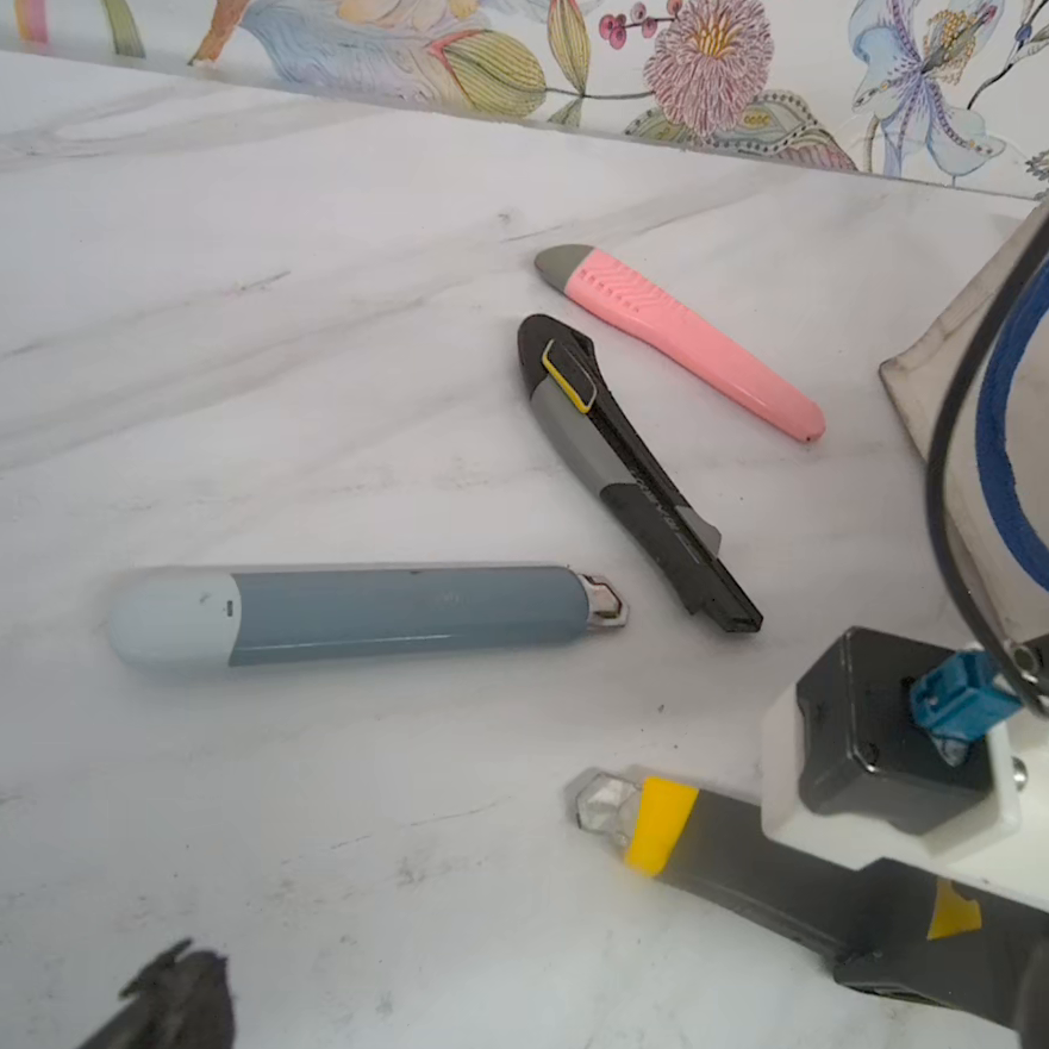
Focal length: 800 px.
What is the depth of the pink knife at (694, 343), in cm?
38.0
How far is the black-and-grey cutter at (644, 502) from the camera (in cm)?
32.0
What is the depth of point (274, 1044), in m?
0.201
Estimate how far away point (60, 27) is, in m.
0.380
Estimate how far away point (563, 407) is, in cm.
32.5
